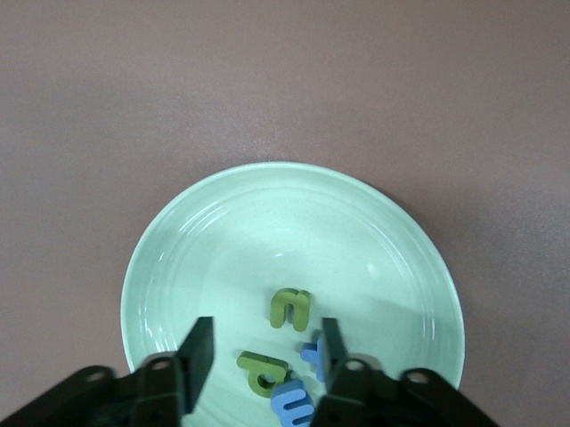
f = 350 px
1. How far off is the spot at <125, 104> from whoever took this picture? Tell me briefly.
Looks like 226mm.
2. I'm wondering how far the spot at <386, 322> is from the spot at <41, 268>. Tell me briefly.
Around 246mm.
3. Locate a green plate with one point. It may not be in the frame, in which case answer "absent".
<178, 258>
